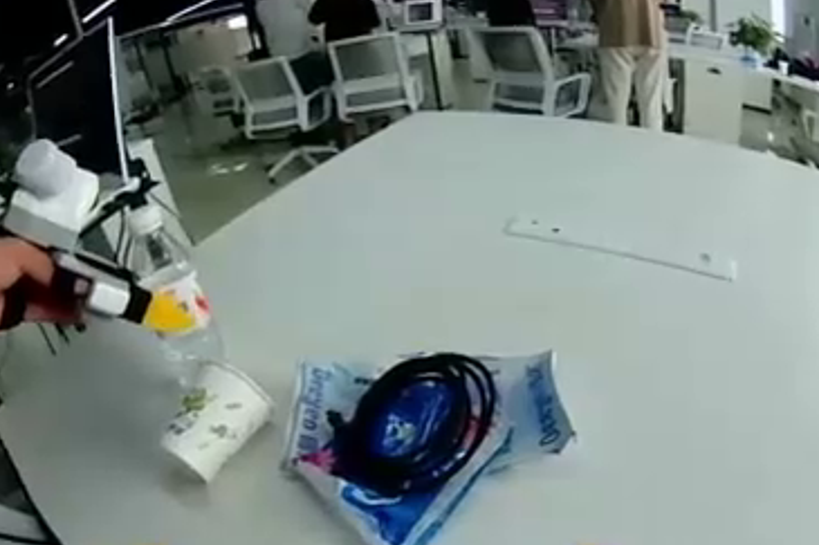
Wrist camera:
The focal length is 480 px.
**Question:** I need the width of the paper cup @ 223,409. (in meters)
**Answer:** about 0.058 m

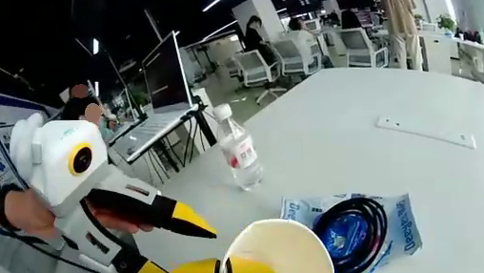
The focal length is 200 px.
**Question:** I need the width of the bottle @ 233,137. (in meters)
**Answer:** about 0.054 m

